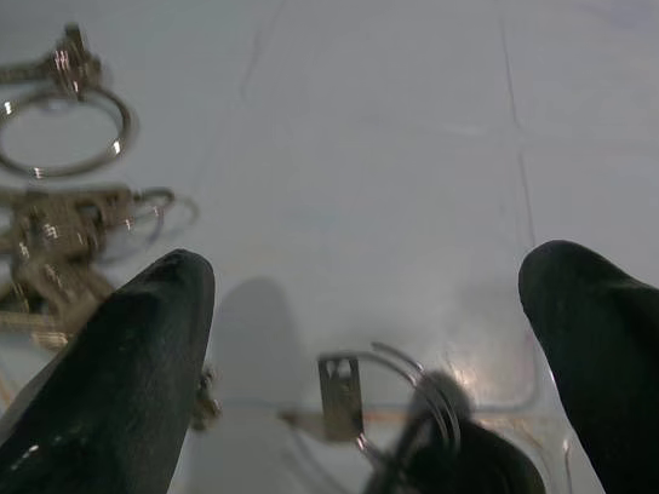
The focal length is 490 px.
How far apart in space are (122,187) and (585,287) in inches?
4.73

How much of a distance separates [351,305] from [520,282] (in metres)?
0.05

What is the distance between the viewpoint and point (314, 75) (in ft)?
0.63

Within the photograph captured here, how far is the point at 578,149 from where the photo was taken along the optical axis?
186 mm

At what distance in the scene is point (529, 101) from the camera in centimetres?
20.4

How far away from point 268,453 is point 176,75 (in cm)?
13.4

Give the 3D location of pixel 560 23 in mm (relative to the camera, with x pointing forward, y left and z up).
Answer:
(259, -124, 120)

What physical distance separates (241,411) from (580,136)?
0.542 ft

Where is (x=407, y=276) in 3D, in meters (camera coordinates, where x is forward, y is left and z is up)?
(0.140, -0.022, -0.008)

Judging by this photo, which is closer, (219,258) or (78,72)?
(219,258)

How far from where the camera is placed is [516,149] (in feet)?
0.59

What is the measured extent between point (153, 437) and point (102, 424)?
1.3cm

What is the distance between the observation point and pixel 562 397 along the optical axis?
0.286ft

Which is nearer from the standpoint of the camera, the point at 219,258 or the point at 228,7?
the point at 219,258

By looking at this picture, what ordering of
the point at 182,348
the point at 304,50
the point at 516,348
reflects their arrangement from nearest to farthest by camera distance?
1. the point at 182,348
2. the point at 516,348
3. the point at 304,50

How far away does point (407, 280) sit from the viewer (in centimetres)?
13.9

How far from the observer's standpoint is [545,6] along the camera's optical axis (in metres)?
0.27

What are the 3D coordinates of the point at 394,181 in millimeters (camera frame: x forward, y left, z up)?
(161, -21, 22)

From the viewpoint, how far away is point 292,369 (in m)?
0.12

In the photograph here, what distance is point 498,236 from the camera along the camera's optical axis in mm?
152

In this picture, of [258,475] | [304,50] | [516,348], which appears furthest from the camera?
[304,50]

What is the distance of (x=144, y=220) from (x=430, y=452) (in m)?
0.10

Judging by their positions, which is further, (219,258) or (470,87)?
(470,87)
